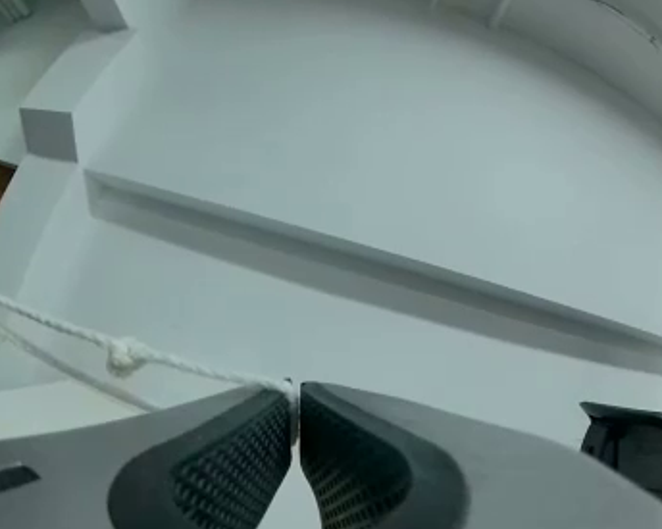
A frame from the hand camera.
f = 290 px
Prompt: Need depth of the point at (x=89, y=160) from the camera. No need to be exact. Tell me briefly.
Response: 92 cm from the camera.

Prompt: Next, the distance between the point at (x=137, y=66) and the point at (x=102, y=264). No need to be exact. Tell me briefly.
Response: Straight line: 92 cm.

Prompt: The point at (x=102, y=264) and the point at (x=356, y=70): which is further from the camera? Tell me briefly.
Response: The point at (x=356, y=70) is further.

